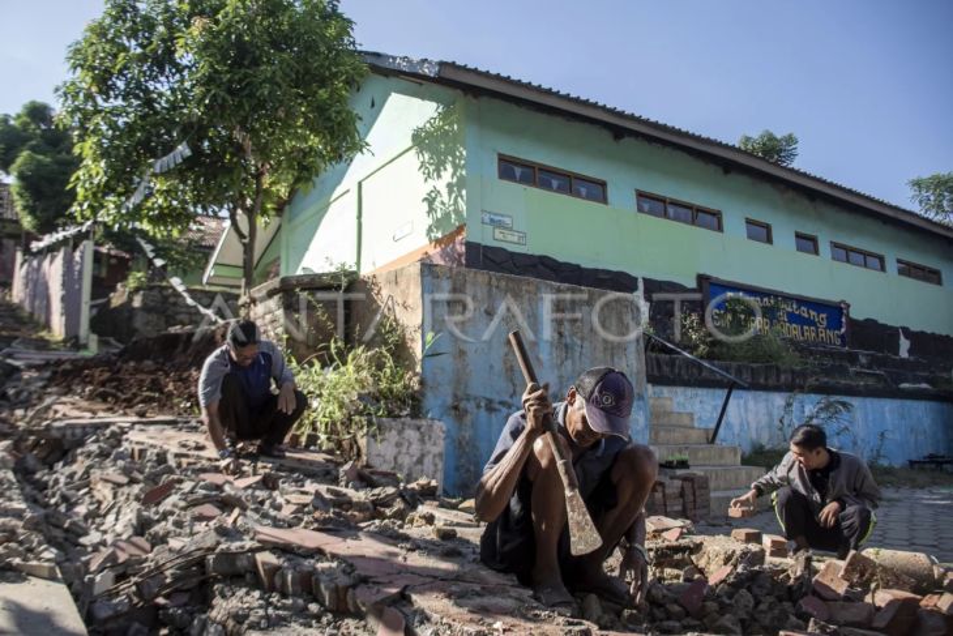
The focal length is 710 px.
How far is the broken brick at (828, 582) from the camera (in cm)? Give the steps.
Opposite edges: (831, 559), (831, 600)
True size: about 18.4 cm
Size in pixels = 600 - 559 = 41 px
Depth = focal length * true size / size in pixels = 710 * 18.4 / 41 = 318.6 cm
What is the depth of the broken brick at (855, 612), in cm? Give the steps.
Opposite edges: (830, 613), (875, 613)
True size: about 18.2 cm
Size in pixels = 875 - 830 = 45 px
Depth = focal length * true size / size in pixels = 710 * 18.2 / 45 = 287.2 cm
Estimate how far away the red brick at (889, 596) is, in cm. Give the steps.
Opposite edges: (865, 597), (922, 597)
True size: about 24.8 cm
Size in pixels = 922 - 865 = 57 px
Depth = focal length * true size / size in pixels = 710 * 24.8 / 57 = 308.9 cm
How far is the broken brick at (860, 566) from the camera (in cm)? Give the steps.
Opposite edges: (840, 572), (876, 572)
True size: about 17.1 cm
Size in pixels = 876 - 840 = 36 px
Depth = focal length * true size / size in pixels = 710 * 17.1 / 36 = 337.3 cm
